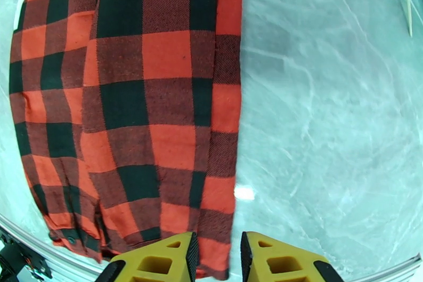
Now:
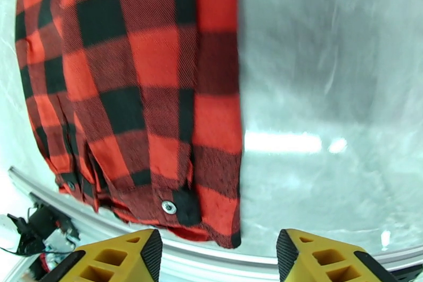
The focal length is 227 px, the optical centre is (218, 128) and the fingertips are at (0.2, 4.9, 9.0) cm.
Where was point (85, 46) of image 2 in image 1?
[107, 127]
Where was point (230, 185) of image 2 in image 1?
[227, 234]
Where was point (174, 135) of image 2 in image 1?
[186, 204]
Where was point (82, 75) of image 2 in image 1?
[102, 152]
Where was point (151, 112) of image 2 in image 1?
[167, 186]
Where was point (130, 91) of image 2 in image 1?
[147, 169]
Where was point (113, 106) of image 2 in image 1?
[129, 180]
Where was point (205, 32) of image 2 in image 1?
[216, 131]
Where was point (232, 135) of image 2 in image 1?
[230, 204]
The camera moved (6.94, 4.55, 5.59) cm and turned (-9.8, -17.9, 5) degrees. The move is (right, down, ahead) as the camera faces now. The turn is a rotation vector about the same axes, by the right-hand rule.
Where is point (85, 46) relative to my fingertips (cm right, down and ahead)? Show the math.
Match in image 1: (107, 127)
Lens distortion: too large to triangulate
Depth ~ 13.5 cm
Right of the camera ~ -9.8 cm
Down from the camera ~ -6.0 cm
Offset = (right, down, depth) - fingertips = (-9.8, -6.0, 13.5) - (0.2, 4.9, 9.0) = (-10.0, -10.9, 4.5) cm
Between the fingers? no
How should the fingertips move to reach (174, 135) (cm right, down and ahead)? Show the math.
Match in image 1: (186, 204)
Lens distortion: small
Without the rotation = (186, 204) rotated by (9.8, 17.9, -5) degrees = (262, 162)
Parallax in x = 262 - 174 = 88 px
Pixels from centre = 262 - 218 = 44 px
Depth = (focal length * move right - pixels from centre * move ahead) / parallax = (227 * 6.94 - 44 * 5.59) / 88 = (1575.38 - 245.96) / 88 = 1329.42 / 88 = 15.1 cm
Right of the camera = (x - centre x) * depth / focal length = (174 - 218) * 15.1 / 227 = -2.9 cm
Down from the camera = (y - centre y) * depth / focal length = (135 - 128) * 15.1 / 227 = 0.5 cm
Offset = (right, down, depth) - fingertips = (-2.9, 0.5, 15.1) - (0.2, 4.9, 9.0) = (-3.1, -4.4, 6.1) cm
Between the fingers? no
